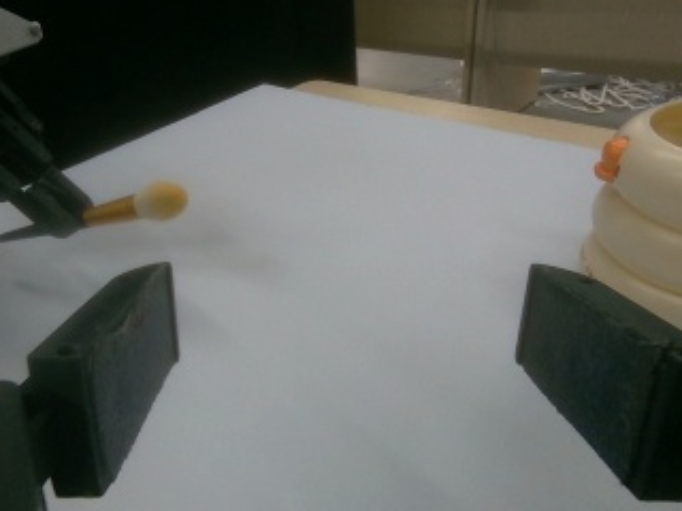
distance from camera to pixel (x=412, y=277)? That's 12.3 in.
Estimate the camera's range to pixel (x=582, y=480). 7.9 in from the camera.
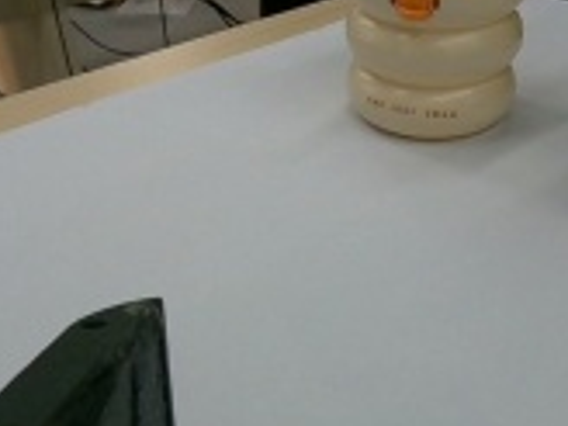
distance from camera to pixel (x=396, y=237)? That's 14.4 in.
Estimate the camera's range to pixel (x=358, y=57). 17.5 in from the camera.
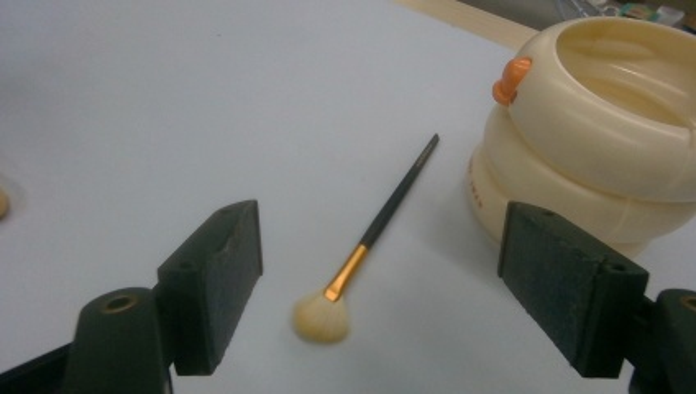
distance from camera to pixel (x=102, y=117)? That's 10.5 in.
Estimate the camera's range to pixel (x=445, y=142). 10.2 in from the camera.
